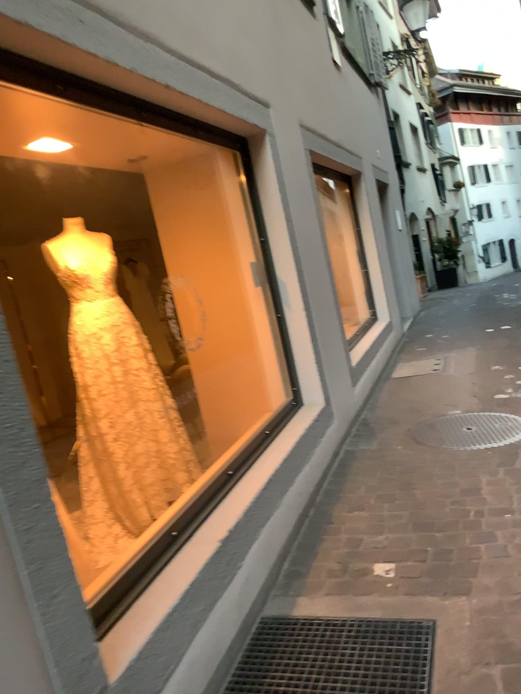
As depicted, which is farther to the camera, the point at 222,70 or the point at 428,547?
the point at 222,70

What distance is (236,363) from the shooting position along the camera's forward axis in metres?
3.70

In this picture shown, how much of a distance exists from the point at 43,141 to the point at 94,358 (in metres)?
1.18

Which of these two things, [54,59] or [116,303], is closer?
[54,59]

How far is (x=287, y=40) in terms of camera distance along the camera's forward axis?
4.22 m

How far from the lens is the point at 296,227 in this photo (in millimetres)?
3631

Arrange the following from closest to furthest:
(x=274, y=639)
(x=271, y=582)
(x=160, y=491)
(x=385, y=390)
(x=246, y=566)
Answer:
(x=274, y=639) → (x=246, y=566) → (x=271, y=582) → (x=160, y=491) → (x=385, y=390)

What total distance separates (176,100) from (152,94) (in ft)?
0.61

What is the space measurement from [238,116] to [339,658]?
2533 millimetres

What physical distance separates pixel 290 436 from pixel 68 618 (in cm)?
185

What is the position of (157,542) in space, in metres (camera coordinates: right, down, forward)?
(-0.36, 0.73, 2.06)

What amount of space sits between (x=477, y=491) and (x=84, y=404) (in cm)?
211

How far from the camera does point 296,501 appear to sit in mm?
2830

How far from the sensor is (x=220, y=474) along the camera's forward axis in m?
2.67

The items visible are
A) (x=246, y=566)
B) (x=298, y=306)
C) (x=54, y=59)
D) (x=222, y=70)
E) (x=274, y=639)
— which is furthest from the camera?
(x=298, y=306)

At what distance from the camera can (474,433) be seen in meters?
3.53

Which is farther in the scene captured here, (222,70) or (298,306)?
(298,306)

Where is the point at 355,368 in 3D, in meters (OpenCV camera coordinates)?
(0.77, 0.23, 4.58)

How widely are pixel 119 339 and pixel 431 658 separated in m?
2.16

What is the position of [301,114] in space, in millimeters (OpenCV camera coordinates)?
(312, -1677, 4270)

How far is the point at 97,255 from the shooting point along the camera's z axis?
3.19 metres

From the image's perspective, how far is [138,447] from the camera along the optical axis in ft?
10.5

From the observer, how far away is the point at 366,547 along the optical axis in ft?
8.31
